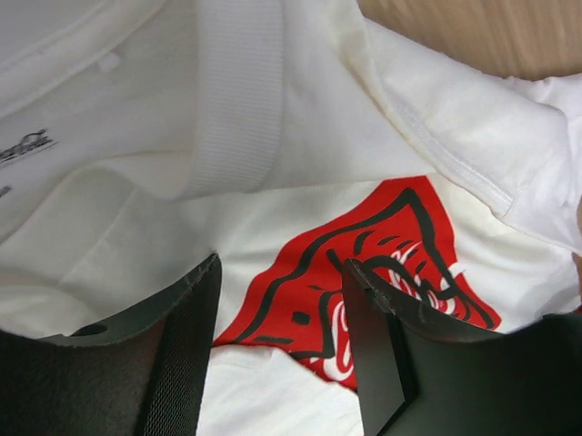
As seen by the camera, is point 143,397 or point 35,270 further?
point 35,270

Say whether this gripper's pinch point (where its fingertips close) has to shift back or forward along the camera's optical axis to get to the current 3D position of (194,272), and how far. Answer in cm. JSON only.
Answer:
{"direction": "back", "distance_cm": 2.5}

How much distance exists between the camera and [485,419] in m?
0.051

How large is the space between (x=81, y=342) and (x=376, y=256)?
16.4 cm

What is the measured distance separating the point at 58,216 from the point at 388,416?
115 mm

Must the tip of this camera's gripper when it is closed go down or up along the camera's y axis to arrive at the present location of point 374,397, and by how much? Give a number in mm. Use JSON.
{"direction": "down", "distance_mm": 31}

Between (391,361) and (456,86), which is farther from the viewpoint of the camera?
(456,86)

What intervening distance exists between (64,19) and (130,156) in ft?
0.132

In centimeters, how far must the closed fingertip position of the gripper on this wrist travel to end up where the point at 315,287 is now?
4.4

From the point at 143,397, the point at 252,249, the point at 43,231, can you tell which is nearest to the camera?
the point at 143,397

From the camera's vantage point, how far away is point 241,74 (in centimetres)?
11.5

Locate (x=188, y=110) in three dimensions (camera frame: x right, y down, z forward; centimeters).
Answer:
(-3.4, -3.6, 11.7)

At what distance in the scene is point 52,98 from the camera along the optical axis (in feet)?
0.321

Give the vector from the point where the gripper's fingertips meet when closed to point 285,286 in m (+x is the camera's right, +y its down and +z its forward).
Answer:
(0.000, 0.015, 0.029)

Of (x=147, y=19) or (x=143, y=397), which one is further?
(x=147, y=19)

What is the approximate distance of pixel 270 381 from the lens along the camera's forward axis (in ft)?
0.679

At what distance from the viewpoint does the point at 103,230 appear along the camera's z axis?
125 mm

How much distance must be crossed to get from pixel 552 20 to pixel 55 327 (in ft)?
0.890

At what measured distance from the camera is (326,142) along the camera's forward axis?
0.149 meters

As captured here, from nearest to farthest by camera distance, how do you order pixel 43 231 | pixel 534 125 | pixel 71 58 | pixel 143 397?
1. pixel 143 397
2. pixel 71 58
3. pixel 43 231
4. pixel 534 125

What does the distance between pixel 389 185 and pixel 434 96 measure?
4.6 centimetres

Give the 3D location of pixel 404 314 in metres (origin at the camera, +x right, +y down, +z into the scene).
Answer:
(0.027, 0.023, 0.085)

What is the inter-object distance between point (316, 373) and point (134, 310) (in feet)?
0.537

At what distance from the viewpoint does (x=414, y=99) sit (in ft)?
0.538

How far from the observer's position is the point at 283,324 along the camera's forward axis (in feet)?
0.622

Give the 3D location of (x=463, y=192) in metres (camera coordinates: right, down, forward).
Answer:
(0.103, -0.017, 0.213)

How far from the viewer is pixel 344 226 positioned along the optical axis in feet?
0.591
